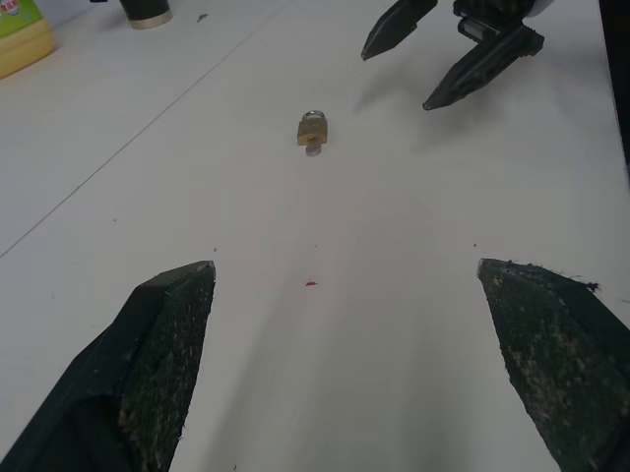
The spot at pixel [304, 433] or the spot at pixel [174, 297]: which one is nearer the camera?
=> The spot at pixel [174, 297]
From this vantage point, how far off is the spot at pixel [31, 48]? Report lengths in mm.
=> 523 millimeters
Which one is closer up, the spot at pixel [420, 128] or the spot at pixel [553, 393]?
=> The spot at pixel [553, 393]
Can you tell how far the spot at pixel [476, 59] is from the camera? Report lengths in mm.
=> 245 millimeters
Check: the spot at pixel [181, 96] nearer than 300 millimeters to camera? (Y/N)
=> N
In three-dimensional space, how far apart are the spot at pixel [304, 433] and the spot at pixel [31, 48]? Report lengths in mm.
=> 625 millimeters
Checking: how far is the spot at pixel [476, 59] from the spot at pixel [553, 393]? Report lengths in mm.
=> 232 millimeters
